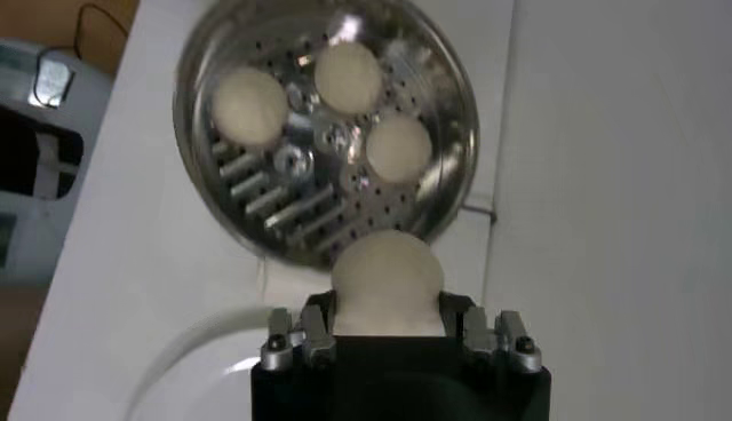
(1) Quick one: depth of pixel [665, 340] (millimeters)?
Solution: 353 mm
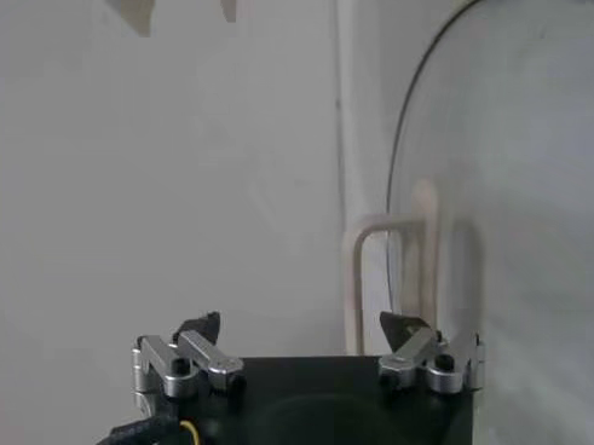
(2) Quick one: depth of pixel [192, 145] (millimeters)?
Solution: 559 mm
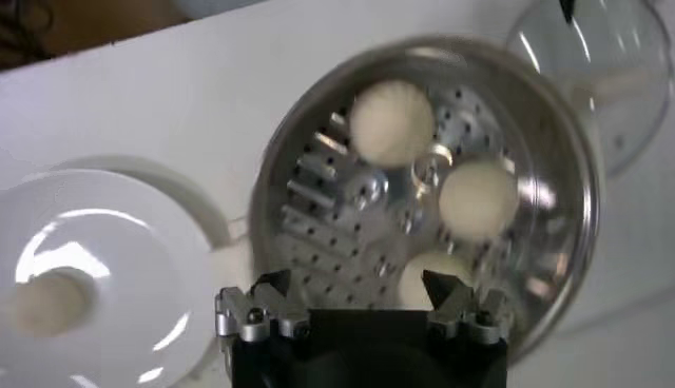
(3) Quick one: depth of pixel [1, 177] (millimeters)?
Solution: 419 mm
